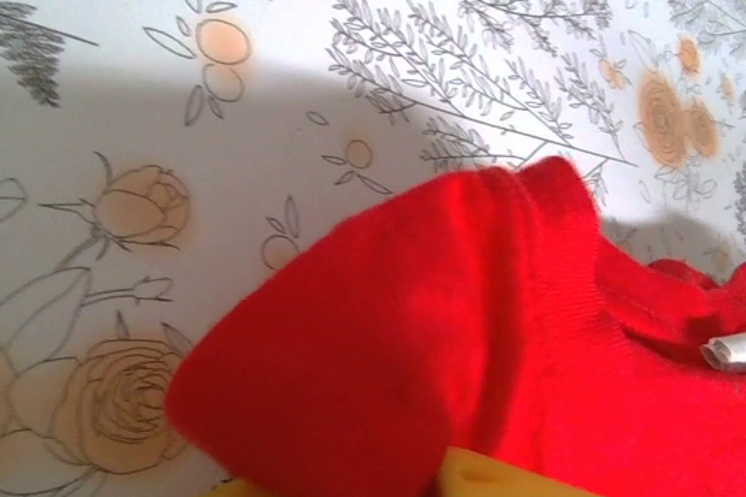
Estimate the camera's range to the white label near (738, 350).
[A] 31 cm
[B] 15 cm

[B] 15 cm

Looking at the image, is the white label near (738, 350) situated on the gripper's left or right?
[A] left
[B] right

[B] right

